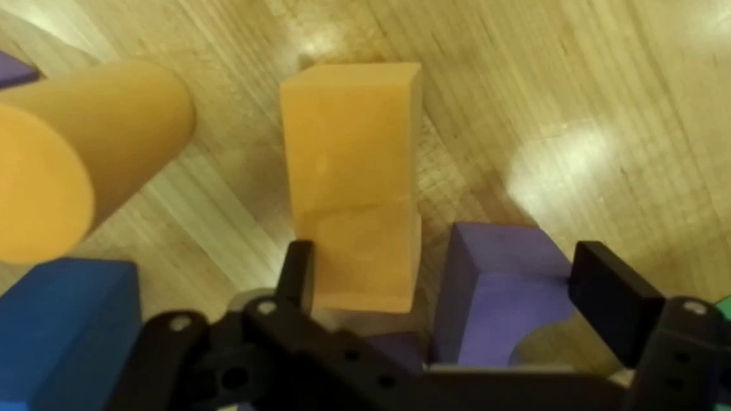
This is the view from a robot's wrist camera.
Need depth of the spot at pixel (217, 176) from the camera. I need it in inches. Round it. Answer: Maybe 7 inches.
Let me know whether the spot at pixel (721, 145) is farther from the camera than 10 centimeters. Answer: Yep
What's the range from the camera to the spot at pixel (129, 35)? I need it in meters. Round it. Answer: Somewhere near 0.16 meters.
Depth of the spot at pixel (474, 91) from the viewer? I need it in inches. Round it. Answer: I'd estimate 7 inches.
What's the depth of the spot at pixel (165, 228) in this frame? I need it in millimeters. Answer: Looks like 193 millimeters.
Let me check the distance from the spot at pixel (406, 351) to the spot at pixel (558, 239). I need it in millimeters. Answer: About 80 millimeters.
